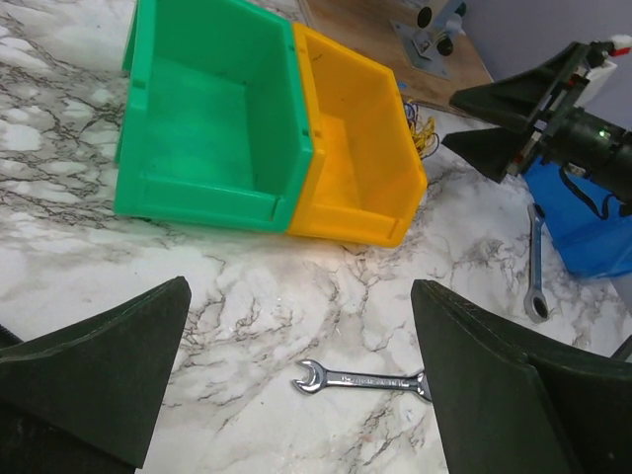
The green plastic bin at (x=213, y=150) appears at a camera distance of 33 cm.
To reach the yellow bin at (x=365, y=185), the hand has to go right.
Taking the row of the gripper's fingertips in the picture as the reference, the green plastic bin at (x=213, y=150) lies above it.
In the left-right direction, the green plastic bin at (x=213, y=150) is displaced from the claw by 8 cm to the left.
